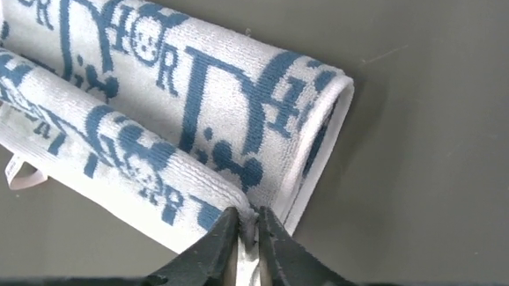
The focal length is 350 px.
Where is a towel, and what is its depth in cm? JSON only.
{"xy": [248, 111], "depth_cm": 16.1}
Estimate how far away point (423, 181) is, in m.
0.15
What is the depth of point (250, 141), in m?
0.16
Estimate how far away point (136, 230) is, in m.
0.23
